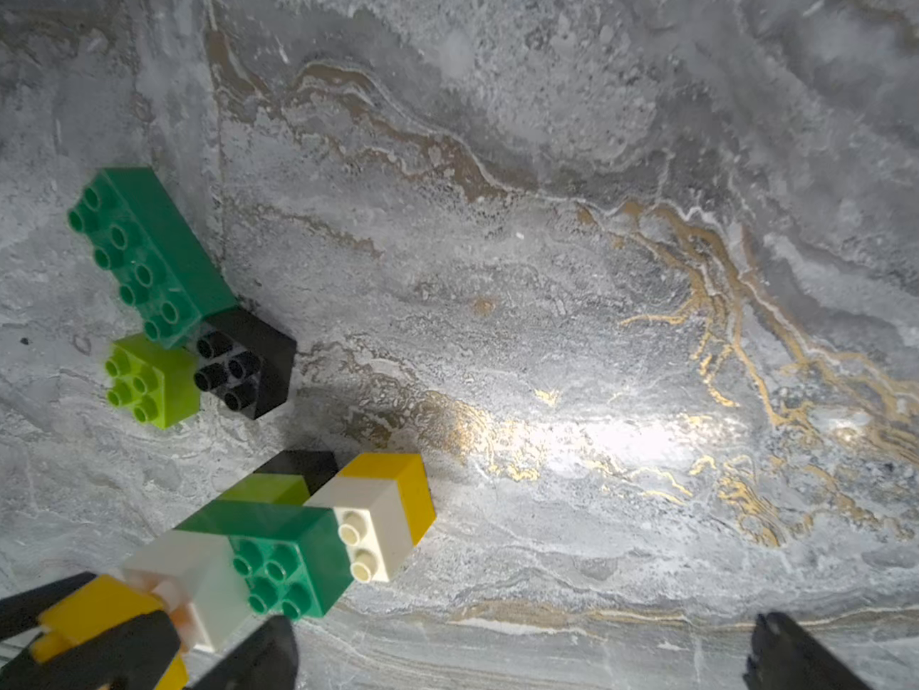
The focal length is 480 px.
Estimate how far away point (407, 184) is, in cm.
16.9
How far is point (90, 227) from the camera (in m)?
0.194
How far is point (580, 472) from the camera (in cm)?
18.6
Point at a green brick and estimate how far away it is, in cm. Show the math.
Position in the image: (132, 224)
Edges: (114, 275), (188, 225)
Apparent size = √((188 − 114)² + (275 − 225)²) = 89 px
Real size ≈ 3.6 cm
Depth = focal length × real size / apparent size = 480 × 3.6 / 89 = 19.4 cm
